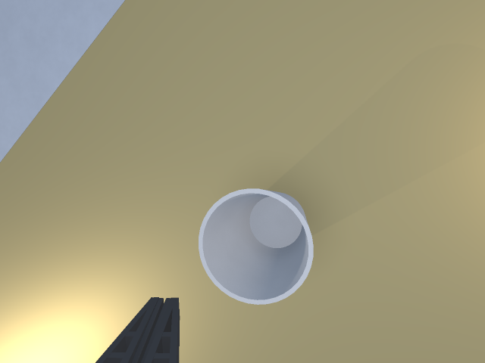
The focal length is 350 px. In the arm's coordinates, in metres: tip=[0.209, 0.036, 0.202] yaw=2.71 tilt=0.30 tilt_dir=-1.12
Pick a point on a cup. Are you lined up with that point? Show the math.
Cup: pixel (256, 246)
Spot straight below the gripper: (260, 221)
Error right in the picture: about -0.001 m
Error up in the picture: about -0.019 m
Picture right, in the arm's axes = (cos(yaw), sin(yaw)) = (cos(2.71), sin(2.71)) = (-0.908, 0.418)
Picture up, in the arm's axes = (-sin(yaw), cos(yaw)) = (-0.418, -0.908)
Move = error right * picture right + error up * picture up = -0.001 * (-0.908, 0.418) + (-0.019) * (-0.418, -0.908) = (0.009, 0.017) m
Target = tip + move = (0.209, 0.036) + (0.009, 0.017) = (0.218, 0.053) m
Length of the move = sqrt(0.009^2 + 0.017^2) = 0.019 m
Lined up (within 0.02 m)? 0.019 < 0.02, so yes
